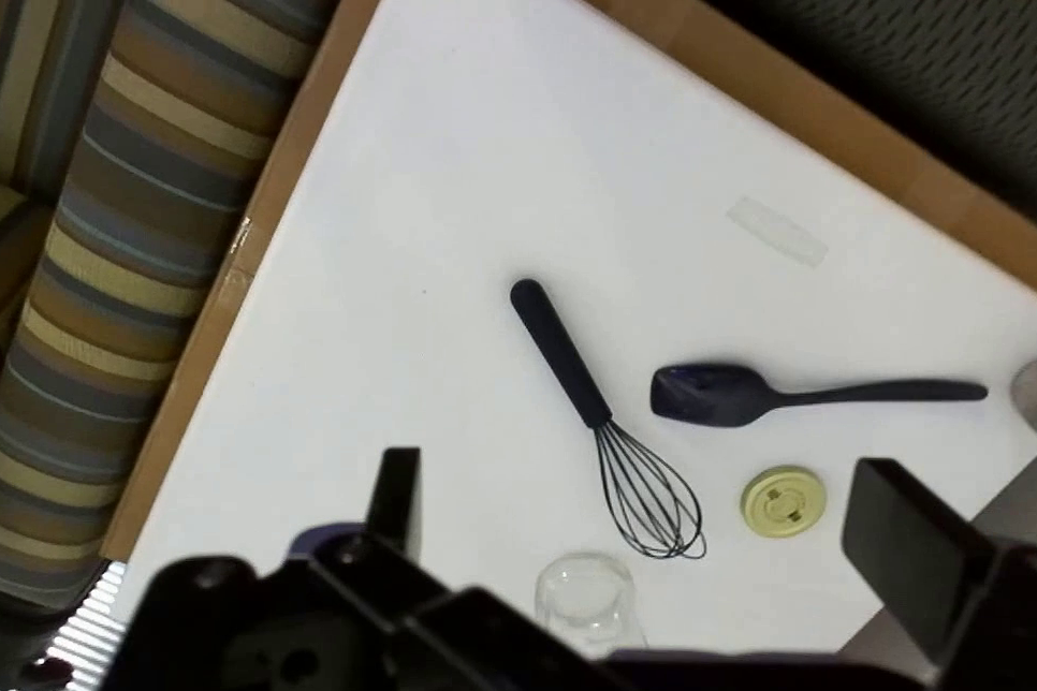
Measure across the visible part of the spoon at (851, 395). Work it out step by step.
Physical span ≈ 24.8 cm
Opposite edges: (651, 395), (986, 395)
Span in the image = 986 − 651 = 335 px
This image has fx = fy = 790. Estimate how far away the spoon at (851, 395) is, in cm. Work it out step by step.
Depth = focal length × physical span ÷ span in the image = 790 × 24.8 ÷ 335 = 58.5 cm
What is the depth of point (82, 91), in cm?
72.4
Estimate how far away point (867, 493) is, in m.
0.15
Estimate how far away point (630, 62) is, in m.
0.49
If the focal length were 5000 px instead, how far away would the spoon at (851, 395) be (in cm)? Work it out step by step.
Depth = focal length × physical span ÷ span in the image = 5000 × 24.8 ÷ 335 = 370.1 cm
